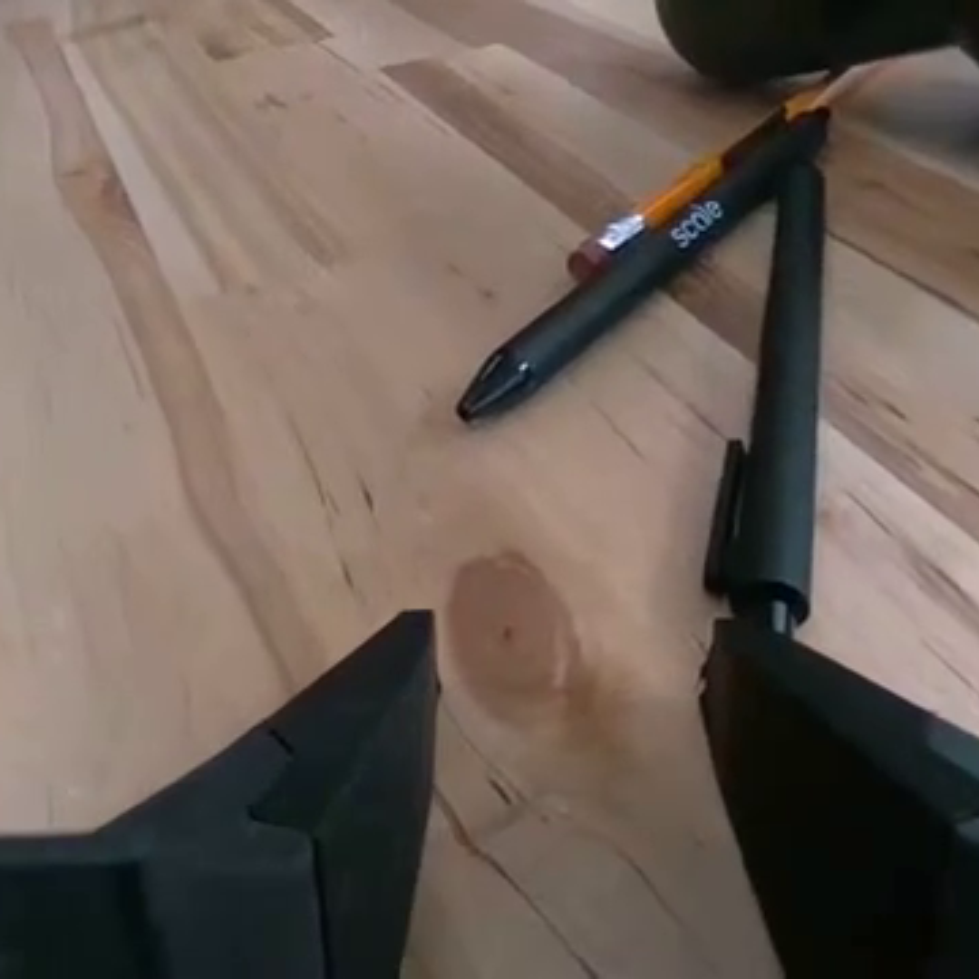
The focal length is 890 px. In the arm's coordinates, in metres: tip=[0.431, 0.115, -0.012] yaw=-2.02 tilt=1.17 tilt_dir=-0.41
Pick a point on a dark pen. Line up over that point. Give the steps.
Dark pen: at (659, 254)
Spot straight below the gripper: (585, 667)
Error right in the picture ~ 0.021 m
Error up in the picture ~ 0.092 m
Picture right, in the arm's axes = (cos(yaw), sin(yaw)) = (cos(-2.02), sin(-2.02)) = (-0.434, -0.901)
Picture up, in the arm's axes = (-sin(yaw), cos(yaw)) = (0.901, -0.434)
Move = error right * picture right + error up * picture up = 0.021 * (-0.434, -0.901) + 0.092 * (0.901, -0.434) = (0.074, -0.059) m
Target = tip + move = (0.431, 0.115) + (0.074, -0.059) = (0.505, 0.056) m
Distance to move = sqrt(0.074**2 + (-0.059)**2) = 0.095 m
Lined up already (within 0.02 m)? 0.095 >= 0.02, so no
